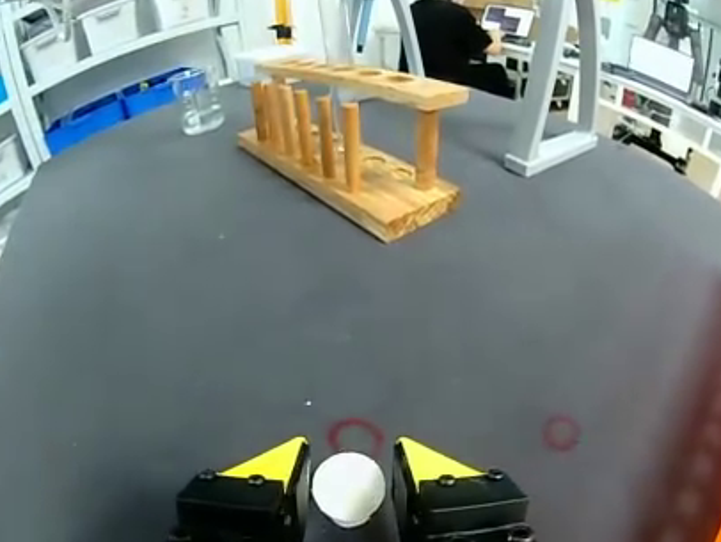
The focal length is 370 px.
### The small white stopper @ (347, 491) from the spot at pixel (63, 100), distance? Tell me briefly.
Close to 249.5 cm.

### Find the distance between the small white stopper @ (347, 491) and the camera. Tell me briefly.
Estimated at 9.3 cm.

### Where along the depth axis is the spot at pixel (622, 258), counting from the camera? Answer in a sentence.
The depth is 20.7 cm.

